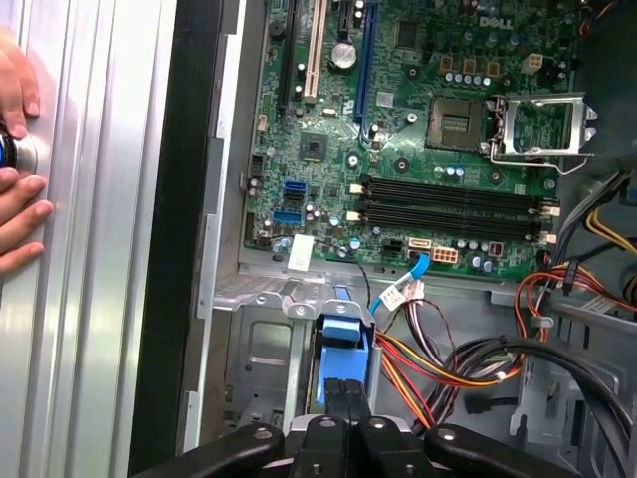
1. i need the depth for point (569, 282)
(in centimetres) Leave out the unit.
27.1
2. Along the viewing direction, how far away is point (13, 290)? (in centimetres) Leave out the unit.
34.0
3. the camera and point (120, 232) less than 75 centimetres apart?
Yes
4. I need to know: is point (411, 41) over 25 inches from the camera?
No
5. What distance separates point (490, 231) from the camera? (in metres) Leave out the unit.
0.308
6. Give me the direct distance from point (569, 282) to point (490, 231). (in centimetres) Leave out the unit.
6.5
